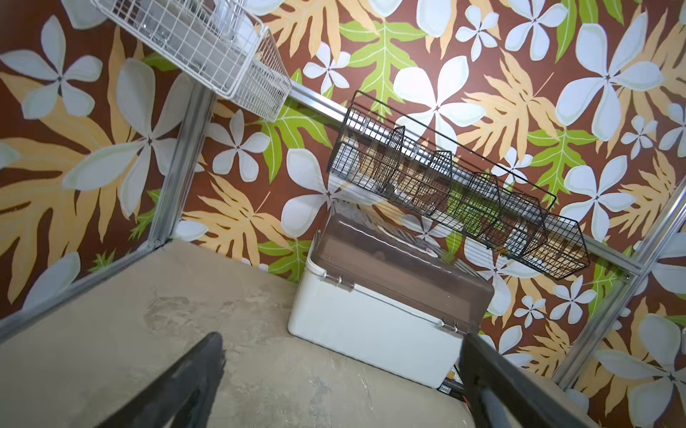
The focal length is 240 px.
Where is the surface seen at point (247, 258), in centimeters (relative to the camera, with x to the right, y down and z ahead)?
(-23.8, 11.3, 61.1)

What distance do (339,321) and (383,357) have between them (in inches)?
4.22

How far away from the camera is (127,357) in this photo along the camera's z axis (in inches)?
11.15

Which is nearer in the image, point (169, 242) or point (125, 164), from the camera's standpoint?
point (125, 164)

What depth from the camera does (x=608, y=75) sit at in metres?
0.576

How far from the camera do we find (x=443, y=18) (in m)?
0.529

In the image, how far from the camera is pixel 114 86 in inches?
12.68

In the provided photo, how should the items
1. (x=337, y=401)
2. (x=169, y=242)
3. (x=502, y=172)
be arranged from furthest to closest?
(x=502, y=172)
(x=169, y=242)
(x=337, y=401)

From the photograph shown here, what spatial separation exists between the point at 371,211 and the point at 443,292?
25.7 cm

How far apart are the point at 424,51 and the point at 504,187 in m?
0.372

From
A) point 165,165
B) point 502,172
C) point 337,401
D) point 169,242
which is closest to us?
point 337,401

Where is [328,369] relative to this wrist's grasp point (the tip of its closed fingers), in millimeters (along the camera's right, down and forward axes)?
(-21, 192, 299)

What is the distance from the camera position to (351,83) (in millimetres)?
540

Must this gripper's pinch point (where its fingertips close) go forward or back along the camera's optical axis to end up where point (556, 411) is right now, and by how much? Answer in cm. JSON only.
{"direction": "back", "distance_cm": 3.5}

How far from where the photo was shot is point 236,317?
0.409 metres

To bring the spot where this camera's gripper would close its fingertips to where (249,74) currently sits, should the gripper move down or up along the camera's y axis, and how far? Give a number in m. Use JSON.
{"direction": "up", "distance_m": 0.206}

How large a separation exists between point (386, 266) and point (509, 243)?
1.457 feet

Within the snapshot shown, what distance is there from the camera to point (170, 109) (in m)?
0.451

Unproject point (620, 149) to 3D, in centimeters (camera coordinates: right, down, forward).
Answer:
(71.9, -14.9, 61.9)

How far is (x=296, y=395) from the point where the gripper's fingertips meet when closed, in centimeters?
30.6

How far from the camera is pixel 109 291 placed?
1.142 feet

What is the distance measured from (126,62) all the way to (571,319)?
1177 millimetres

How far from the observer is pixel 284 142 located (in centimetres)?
56.0

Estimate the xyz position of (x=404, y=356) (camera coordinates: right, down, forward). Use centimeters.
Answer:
(11.3, 24.5, 43.3)

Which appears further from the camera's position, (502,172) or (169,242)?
(502,172)

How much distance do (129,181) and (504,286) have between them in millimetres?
914

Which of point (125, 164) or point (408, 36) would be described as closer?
point (125, 164)
